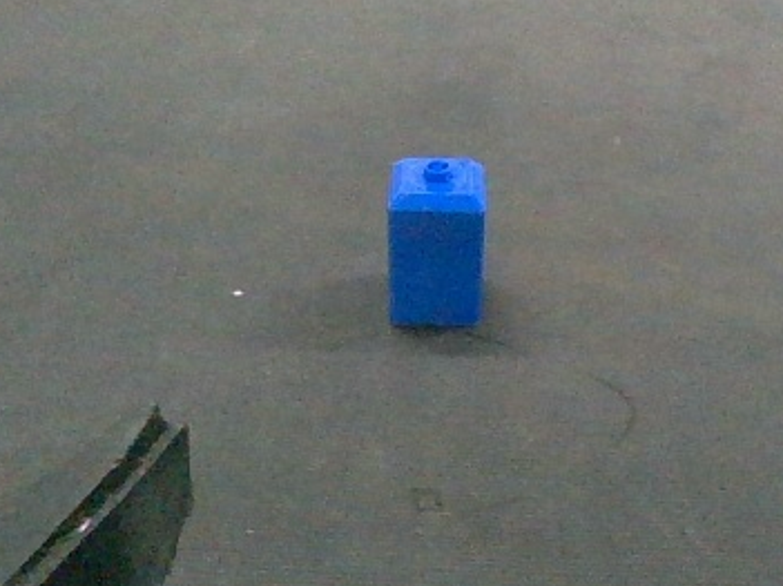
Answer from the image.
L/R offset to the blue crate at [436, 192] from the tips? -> Centering the tool tip on the blue crate at [436, 192] calls for a sideways translation of 3.1 cm left.
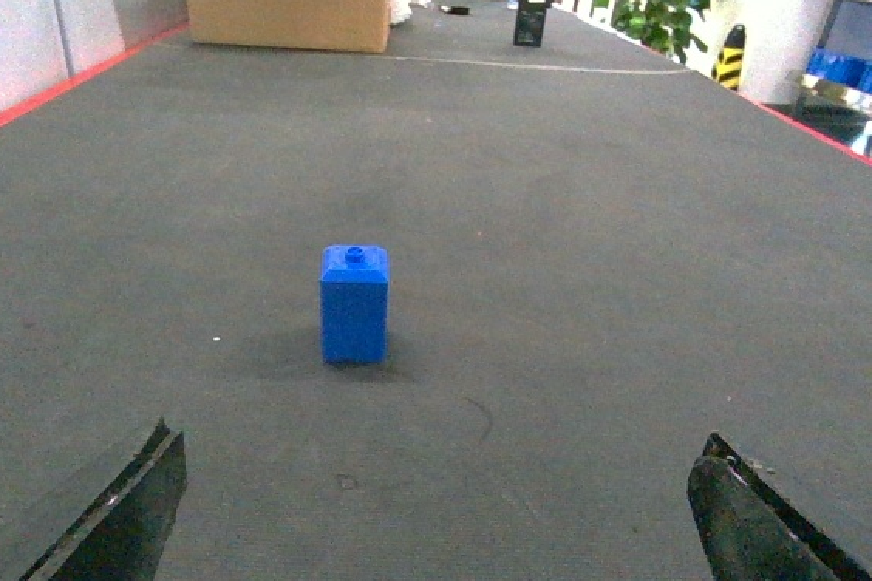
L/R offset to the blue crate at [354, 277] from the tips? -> Centering the tool tip on the blue crate at [354, 277] calls for a sideways translation of 3.1 cm left.
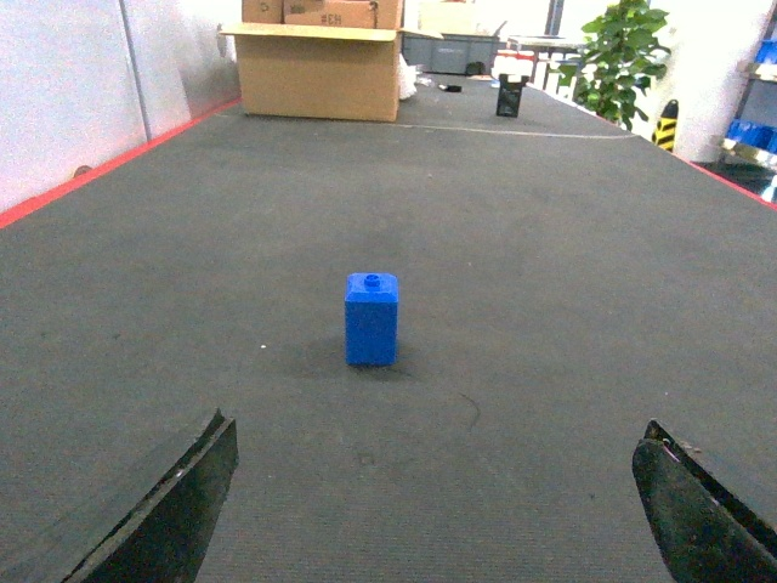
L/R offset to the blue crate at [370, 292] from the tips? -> Centering the tool tip on the blue crate at [370, 292] calls for a sideways translation of 3.1 cm left.
